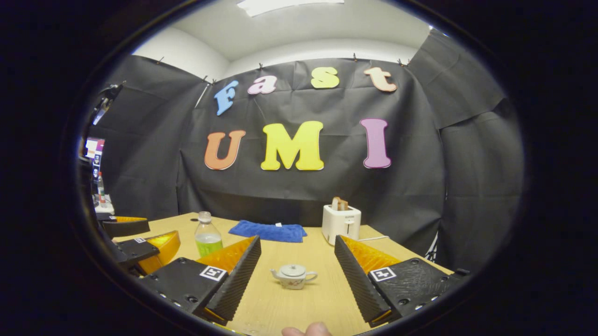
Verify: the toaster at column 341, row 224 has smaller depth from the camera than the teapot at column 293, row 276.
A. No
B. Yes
A. No
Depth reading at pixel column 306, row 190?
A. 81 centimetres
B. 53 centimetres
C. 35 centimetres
A. 81 centimetres
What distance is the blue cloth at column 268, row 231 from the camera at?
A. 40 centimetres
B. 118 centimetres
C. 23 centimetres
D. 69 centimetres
D. 69 centimetres
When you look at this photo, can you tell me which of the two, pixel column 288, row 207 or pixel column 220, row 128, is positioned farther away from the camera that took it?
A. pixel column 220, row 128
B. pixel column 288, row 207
A. pixel column 220, row 128
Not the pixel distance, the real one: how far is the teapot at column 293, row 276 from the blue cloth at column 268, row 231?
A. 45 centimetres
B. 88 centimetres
A. 45 centimetres
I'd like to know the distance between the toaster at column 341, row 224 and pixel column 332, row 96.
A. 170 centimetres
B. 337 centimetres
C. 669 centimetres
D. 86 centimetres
D. 86 centimetres
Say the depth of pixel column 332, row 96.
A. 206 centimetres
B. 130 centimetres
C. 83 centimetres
C. 83 centimetres
